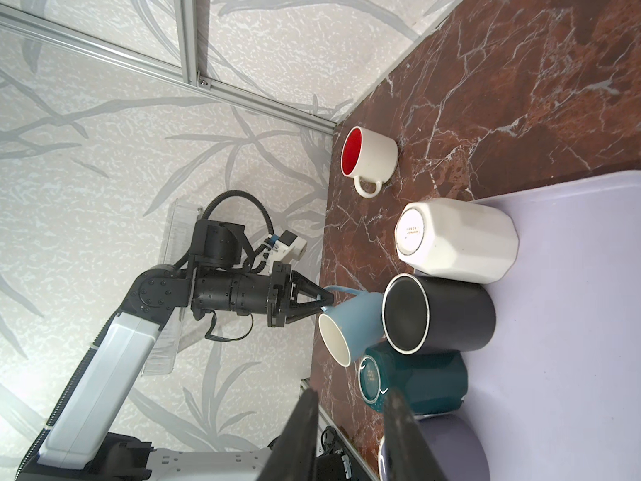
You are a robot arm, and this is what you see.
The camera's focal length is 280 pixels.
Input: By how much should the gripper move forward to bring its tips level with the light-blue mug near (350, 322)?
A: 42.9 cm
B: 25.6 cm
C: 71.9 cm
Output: B
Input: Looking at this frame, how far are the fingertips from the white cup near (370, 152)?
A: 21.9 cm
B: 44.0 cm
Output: B
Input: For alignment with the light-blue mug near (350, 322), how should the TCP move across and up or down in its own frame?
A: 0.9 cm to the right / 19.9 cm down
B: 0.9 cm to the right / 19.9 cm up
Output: A
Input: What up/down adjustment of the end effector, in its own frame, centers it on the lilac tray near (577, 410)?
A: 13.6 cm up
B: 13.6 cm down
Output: B
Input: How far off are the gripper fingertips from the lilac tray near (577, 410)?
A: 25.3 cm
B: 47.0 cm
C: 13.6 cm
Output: A
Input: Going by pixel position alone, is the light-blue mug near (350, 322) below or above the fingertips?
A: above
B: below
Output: A
